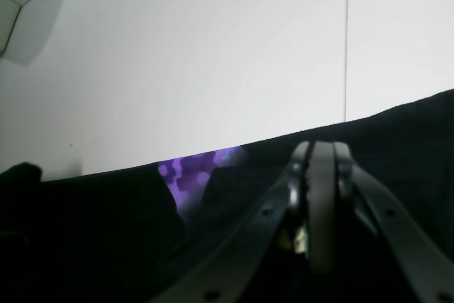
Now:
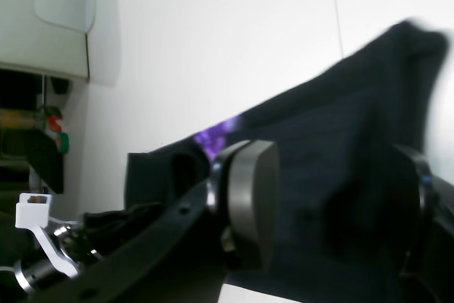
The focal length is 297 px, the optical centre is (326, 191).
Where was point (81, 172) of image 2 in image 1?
out of view
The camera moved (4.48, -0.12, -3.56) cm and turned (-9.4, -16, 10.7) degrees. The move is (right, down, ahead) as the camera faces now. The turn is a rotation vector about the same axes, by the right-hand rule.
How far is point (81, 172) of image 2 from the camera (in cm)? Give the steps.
Match in image 1: out of view, so can't triangulate
Estimated depth ≈ 69.7 cm
